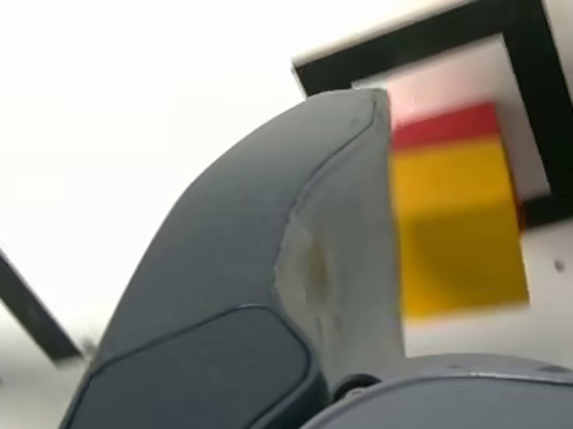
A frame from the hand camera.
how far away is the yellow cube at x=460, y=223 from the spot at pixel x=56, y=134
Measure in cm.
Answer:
18.2 cm
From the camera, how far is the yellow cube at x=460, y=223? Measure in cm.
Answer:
19.5 cm
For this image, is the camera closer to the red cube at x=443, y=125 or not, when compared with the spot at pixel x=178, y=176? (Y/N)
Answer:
Y
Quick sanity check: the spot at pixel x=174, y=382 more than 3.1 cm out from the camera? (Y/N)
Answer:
Y
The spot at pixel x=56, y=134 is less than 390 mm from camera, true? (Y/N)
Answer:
Y
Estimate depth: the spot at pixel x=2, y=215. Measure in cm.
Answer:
32.4 cm
